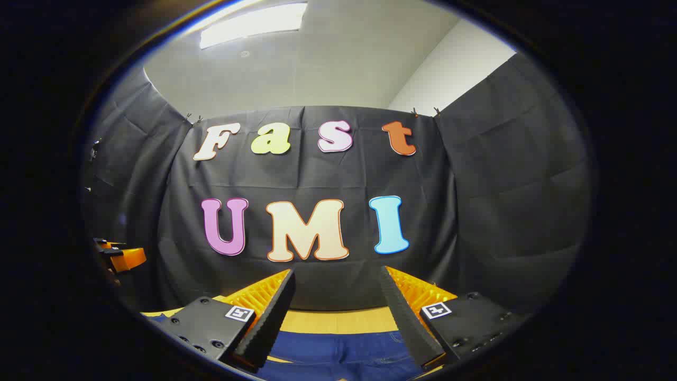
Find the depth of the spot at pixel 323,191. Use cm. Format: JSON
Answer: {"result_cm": 76.4}
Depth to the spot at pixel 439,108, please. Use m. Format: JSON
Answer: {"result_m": 1.117}
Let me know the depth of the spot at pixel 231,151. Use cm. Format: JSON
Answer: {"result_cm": 73.2}
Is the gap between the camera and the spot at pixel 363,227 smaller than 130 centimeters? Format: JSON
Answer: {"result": true}
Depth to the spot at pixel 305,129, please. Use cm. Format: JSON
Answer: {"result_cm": 84.5}
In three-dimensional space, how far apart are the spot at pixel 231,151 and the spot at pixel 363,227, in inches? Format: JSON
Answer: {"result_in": 31.4}
